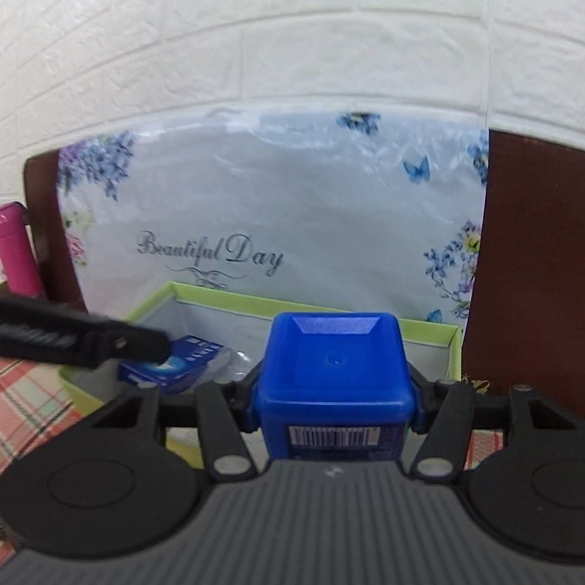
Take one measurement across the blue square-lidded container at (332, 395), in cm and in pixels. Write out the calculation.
Real span ≈ 4.7 cm
Opposite edges: (257, 386), (411, 386)
Apparent span = 411 − 257 = 154 px
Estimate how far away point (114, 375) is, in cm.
24.7
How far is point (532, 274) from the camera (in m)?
0.230
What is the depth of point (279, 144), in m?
0.246
